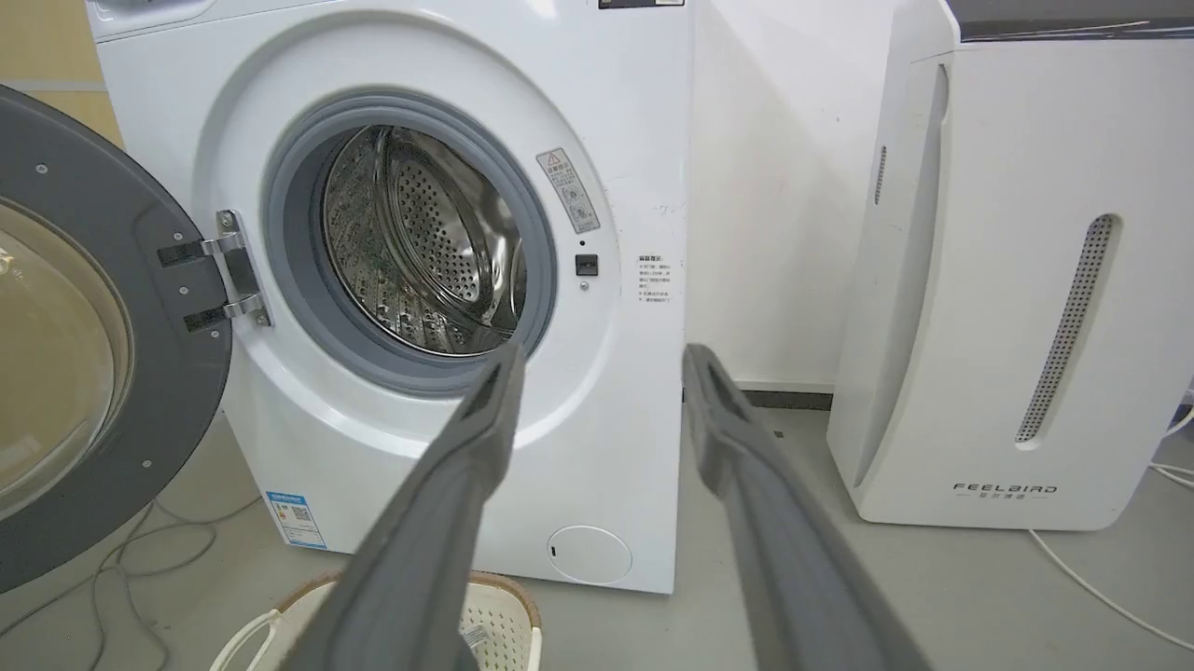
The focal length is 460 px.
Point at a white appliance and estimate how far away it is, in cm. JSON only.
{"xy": [416, 152], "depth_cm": 81.8}
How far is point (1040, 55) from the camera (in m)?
0.43
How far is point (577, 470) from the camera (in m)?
0.55
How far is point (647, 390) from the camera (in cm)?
48.4
